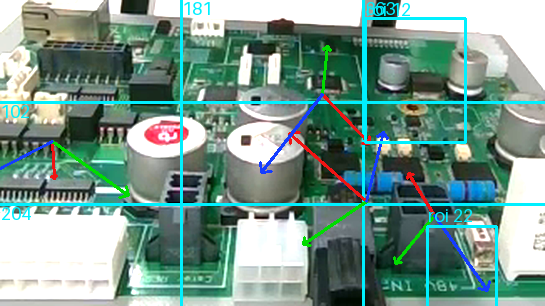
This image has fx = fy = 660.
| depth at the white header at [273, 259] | 12 centimeters. |
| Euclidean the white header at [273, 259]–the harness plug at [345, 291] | 2 centimeters. |
